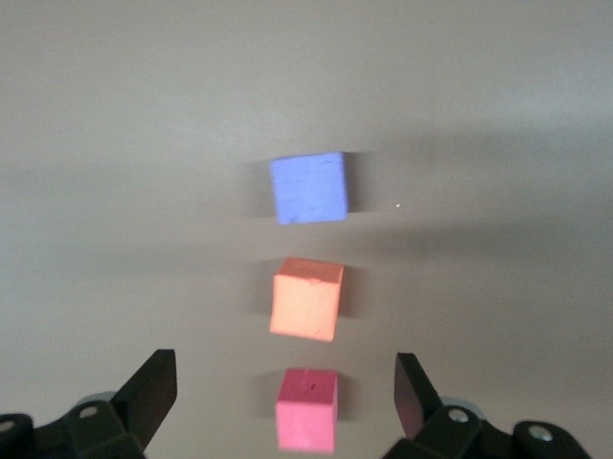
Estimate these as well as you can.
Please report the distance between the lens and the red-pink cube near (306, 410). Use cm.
38.3 centimetres
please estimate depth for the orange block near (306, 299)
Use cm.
35.4 centimetres
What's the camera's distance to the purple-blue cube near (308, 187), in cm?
32.4 centimetres
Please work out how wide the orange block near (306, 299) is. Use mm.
64 millimetres
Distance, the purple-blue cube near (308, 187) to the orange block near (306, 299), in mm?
107 millimetres
